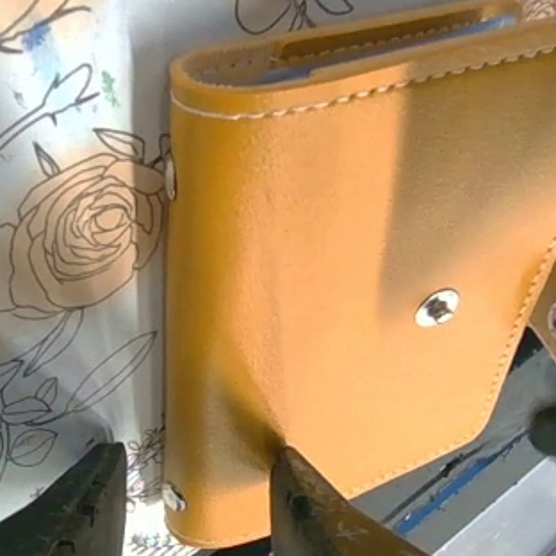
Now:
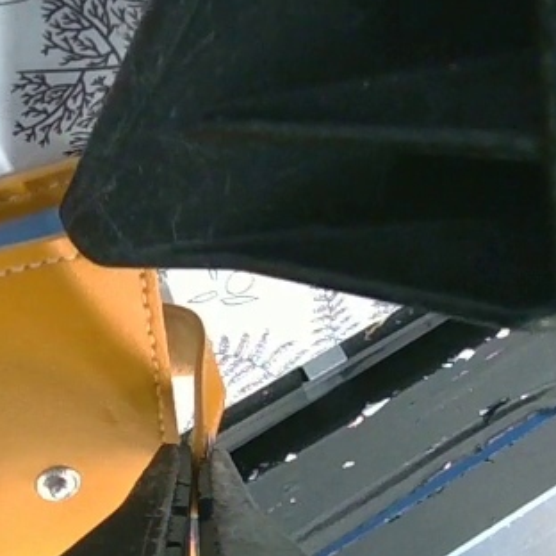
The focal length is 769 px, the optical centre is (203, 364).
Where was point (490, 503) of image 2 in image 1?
[427, 542]
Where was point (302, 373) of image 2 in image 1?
hidden
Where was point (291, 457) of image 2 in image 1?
hidden
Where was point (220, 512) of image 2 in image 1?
on the gripper
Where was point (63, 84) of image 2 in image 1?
hidden
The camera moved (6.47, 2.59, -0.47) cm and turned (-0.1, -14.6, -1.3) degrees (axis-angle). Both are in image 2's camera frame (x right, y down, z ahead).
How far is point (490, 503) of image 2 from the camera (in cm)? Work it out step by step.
Match in image 1: (427, 542)
Lens distortion: small
Corrected for the turn = (427, 542) rotated by (0.1, 14.6, 1.3) degrees = (657, 569)
Disparity in x = 657 − 490 = 167 px
Pixels from centre = 657 − 203 = 454 px
Depth = (focal length × move right − pixels from centre × move ahead) ÷ disparity = (769 × 6.47 − 454 × (-0.47)) ÷ 167 = (4975.43 − (-213.38)) ÷ 167 = 5188.81 ÷ 167 = 31.1 cm
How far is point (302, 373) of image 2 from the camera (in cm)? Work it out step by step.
Match in image 1: hidden, so can't triangulate
Depth by eye ≈ 22.0 cm
